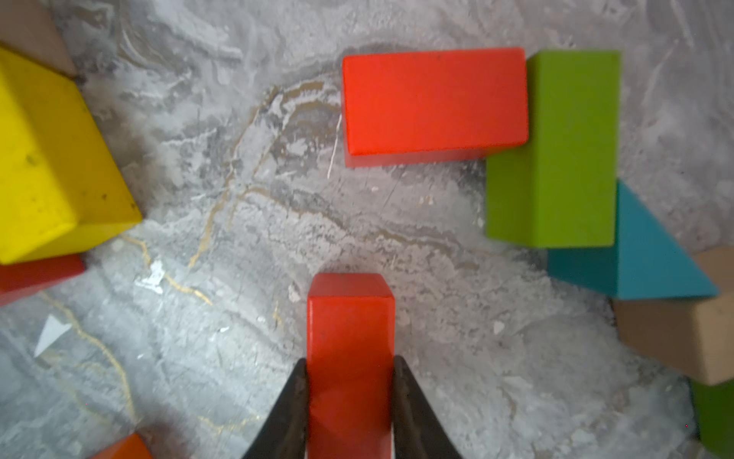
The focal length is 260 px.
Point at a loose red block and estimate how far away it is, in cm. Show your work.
Position in the image: (432, 103)
Edges: (342, 112), (527, 102)
Size in pixels = √((527 − 342)² + (112 − 102)²) = 185 px
Actual size ≈ 6.1 cm
Distance = focal length × actual size / size in pixels = 260 × 6.1 / 185 = 8.6 cm
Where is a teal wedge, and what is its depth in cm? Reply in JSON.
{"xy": [643, 258], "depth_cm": 8.9}
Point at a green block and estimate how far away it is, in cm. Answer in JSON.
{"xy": [556, 159], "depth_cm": 8.5}
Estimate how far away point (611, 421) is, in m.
0.124
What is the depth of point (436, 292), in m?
0.116
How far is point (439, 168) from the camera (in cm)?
11.2
